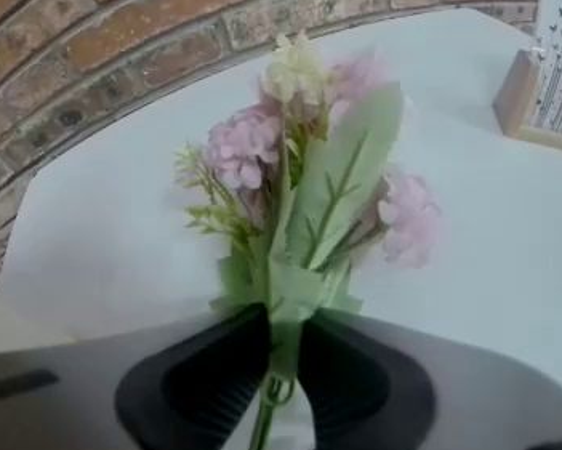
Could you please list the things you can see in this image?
I can see a bunch of flowers with green leaves, two dark gripper fingers, a pale surface, a brick wall and part of a wooden stand or frame.
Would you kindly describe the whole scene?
A gripper with two dark fingers is positioned around the lower part of a bunch of pink and pale yellow flowers with green leaves. Behind it is a plain, pale surface, with a brick wall along the top left. Part of a wooden item shows at the right edge.
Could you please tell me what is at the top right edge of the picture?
It is a light wooden stand or frame holding something white with dark markings, only partly in view.
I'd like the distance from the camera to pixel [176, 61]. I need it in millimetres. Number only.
240
